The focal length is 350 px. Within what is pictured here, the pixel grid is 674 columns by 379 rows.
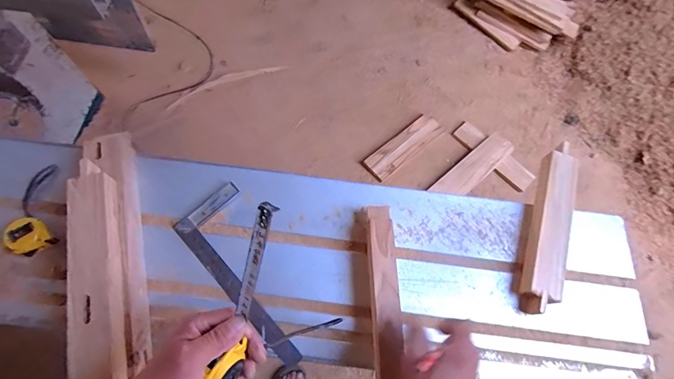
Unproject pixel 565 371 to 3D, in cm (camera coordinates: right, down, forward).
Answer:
(36.0, 28.7, 55.1)

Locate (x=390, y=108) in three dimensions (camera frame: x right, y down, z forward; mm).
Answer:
(262, -396, 1729)

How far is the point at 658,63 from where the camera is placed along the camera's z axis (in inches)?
63.22

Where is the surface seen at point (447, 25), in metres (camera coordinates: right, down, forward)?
(0.626, -0.929, 1.991)

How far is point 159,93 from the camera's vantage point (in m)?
1.898

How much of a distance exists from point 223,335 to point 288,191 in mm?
309

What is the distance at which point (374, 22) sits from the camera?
196.9cm

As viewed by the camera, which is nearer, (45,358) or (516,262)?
(516,262)

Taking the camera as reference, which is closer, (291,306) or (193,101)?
(291,306)

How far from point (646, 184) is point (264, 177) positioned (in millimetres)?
1832

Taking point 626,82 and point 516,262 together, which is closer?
point 516,262

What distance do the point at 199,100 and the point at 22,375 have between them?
144.1cm

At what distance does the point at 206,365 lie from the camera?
0.351 meters

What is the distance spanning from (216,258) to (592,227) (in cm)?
68.4

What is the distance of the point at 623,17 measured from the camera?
1721 mm

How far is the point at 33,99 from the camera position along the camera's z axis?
1266 millimetres

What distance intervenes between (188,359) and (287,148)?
4.564ft

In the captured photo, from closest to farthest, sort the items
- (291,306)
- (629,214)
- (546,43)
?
(291,306) → (629,214) → (546,43)

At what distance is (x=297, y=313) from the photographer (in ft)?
1.861

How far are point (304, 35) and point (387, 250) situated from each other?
174.5 centimetres

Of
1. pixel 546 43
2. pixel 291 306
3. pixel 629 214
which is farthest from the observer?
pixel 546 43

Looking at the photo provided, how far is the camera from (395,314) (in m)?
0.518

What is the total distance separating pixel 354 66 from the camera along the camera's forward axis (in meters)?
1.847
